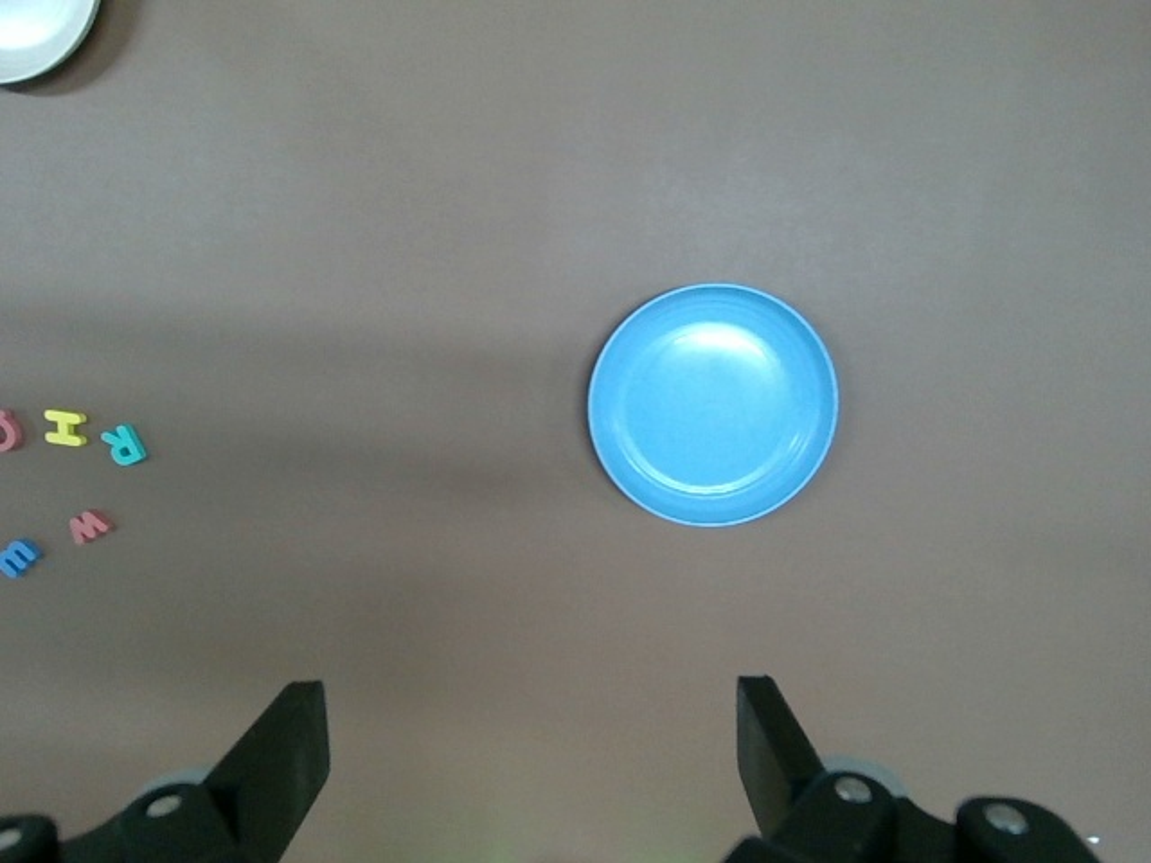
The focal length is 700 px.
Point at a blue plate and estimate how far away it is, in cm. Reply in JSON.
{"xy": [713, 396], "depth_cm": 56.8}
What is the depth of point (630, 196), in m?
0.54
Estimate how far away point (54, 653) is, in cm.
66.2
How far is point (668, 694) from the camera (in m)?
0.63
